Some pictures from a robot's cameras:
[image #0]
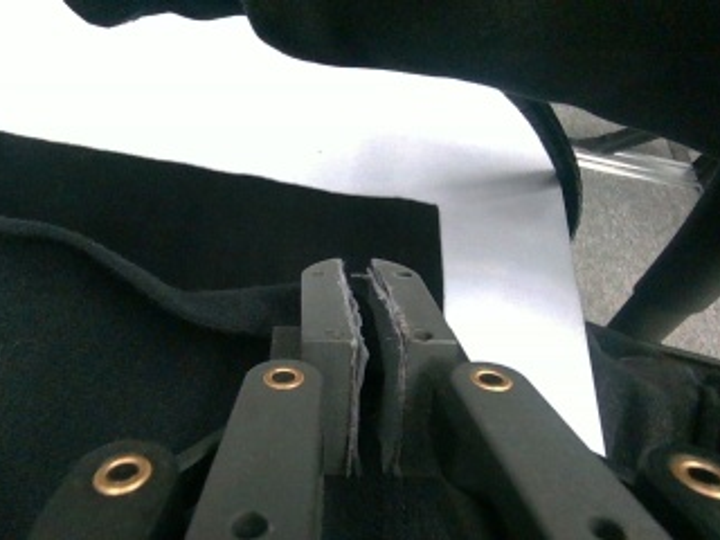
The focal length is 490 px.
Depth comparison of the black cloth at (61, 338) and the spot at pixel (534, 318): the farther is the spot at pixel (534, 318).
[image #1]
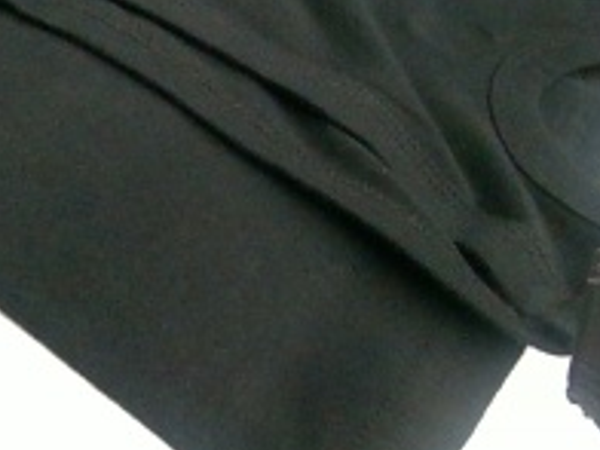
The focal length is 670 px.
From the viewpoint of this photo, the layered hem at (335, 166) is 7.3 inches away.
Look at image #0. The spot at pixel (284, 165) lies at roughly 9.0 inches from the camera.
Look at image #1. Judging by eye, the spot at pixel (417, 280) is 6.9 inches from the camera.
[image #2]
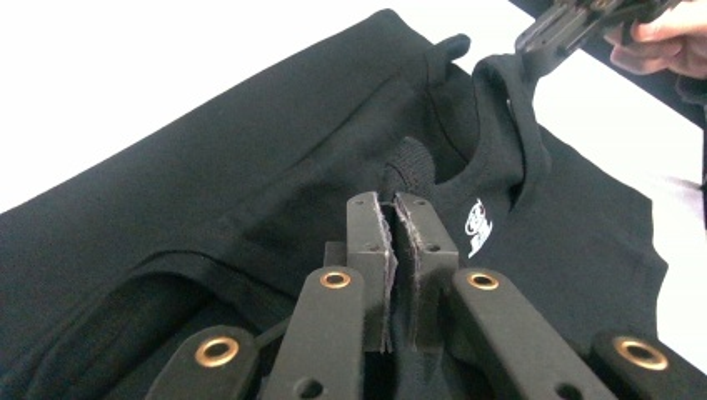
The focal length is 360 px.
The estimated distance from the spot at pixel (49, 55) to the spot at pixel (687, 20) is 14.7 inches.
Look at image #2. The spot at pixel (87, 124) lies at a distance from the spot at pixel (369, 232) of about 7.3 inches.
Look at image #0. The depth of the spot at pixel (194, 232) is 7.7 inches.
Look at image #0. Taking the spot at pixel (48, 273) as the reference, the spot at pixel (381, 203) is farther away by 1.9 inches.
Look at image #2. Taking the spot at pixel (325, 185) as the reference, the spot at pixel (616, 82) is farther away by 9.8 inches.
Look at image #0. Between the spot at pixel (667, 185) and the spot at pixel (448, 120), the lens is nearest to the spot at pixel (448, 120).
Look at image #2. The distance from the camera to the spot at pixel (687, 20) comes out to 8.3 inches.
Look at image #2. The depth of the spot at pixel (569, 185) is 11.9 inches.
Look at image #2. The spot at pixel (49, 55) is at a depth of 8.3 inches.
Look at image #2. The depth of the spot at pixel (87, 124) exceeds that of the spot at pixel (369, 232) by 4.0 inches.
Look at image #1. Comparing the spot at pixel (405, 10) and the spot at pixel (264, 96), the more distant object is the spot at pixel (405, 10).
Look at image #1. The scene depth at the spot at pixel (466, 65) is 9.3 inches.
